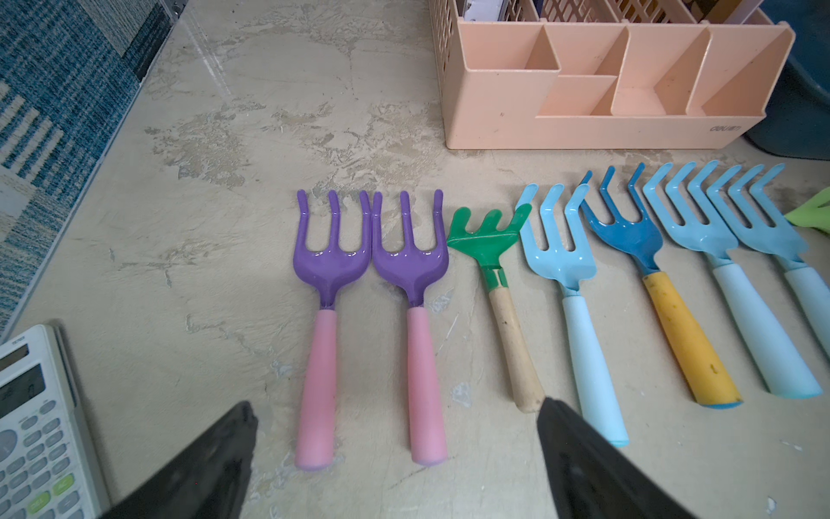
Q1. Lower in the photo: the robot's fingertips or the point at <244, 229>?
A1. the robot's fingertips

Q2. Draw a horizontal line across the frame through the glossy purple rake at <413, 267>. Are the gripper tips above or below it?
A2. below

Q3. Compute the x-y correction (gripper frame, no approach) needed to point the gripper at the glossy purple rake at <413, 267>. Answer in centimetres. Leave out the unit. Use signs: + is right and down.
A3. (1, 4)

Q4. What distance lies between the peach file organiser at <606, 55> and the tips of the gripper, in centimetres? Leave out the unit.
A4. 38

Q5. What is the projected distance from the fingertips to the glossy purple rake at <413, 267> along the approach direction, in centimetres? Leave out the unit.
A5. 17

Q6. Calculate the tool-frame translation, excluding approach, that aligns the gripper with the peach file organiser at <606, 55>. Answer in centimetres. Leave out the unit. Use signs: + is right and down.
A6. (21, -12)

